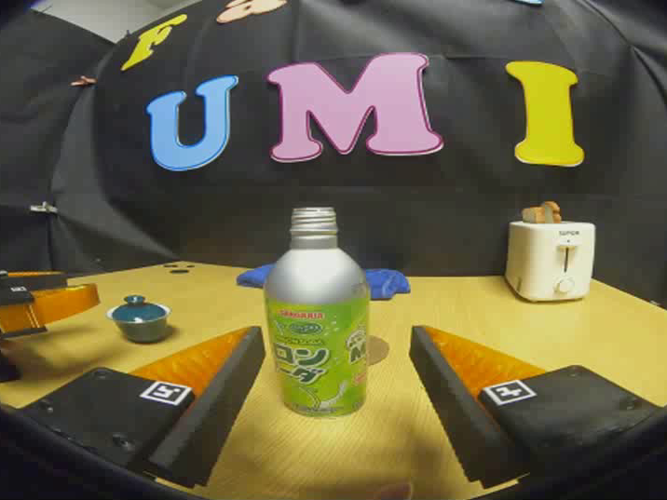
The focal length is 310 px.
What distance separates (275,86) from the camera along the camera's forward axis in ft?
2.094

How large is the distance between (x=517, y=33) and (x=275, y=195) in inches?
31.72

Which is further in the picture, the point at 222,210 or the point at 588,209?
the point at 222,210

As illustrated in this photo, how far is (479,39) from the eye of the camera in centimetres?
47.6

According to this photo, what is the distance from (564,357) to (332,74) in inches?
30.22

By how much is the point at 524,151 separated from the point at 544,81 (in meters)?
0.222

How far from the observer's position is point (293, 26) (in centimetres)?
57.9

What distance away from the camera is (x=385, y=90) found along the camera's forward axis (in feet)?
1.889

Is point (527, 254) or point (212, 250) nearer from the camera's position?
point (527, 254)

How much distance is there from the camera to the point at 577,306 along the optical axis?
38.0cm

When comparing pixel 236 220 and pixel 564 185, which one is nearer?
pixel 564 185

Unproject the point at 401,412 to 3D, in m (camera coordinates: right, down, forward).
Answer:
(0.057, 0.159, 0.214)

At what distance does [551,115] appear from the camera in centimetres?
48.0

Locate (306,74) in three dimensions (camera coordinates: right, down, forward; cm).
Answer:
(-7.0, -48.6, 60.8)

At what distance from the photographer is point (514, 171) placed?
21.79 inches

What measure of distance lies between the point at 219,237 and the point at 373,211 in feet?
1.414

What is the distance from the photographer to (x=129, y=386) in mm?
71

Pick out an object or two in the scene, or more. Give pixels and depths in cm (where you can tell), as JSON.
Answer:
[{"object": "white toaster", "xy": [551, 260], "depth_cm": 40.5}, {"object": "upright uncapped water bottle", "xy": [316, 323]}]
